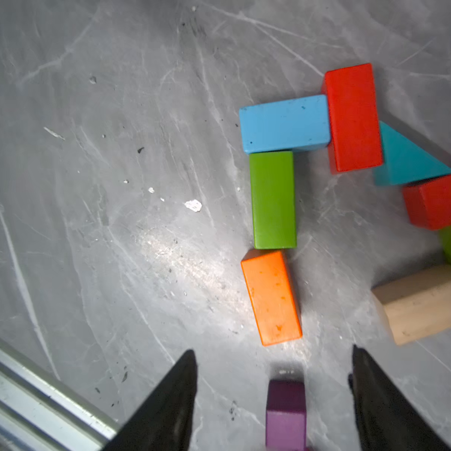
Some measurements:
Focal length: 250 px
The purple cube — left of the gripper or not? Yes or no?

No.

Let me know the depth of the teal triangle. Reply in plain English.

I'd say 158 mm.

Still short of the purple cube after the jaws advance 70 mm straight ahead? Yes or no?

No.

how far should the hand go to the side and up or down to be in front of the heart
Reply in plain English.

54 mm right and 66 mm up to line up with the heart.

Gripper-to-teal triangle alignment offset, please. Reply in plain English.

The move is 87 mm right and 49 mm up.

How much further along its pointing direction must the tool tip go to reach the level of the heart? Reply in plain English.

It's 104 mm.

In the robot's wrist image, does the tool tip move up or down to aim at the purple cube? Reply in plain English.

Down, as the camera sees it.

